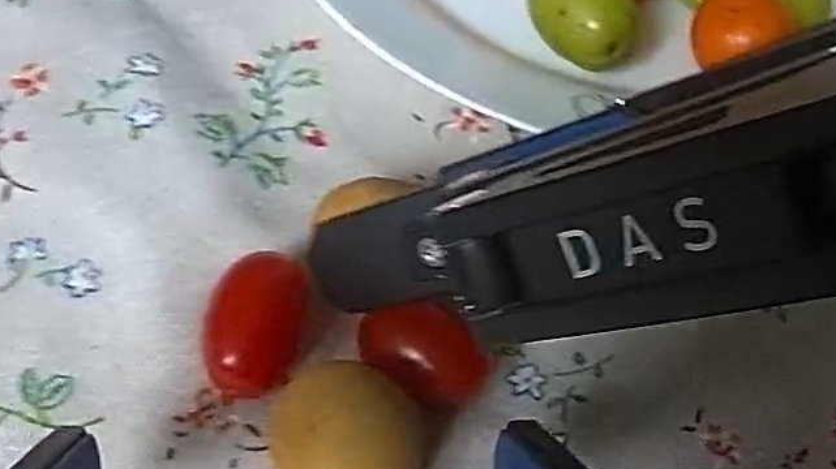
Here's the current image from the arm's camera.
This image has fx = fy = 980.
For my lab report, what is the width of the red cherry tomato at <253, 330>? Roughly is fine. 2cm
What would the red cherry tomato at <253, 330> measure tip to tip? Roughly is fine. 3cm
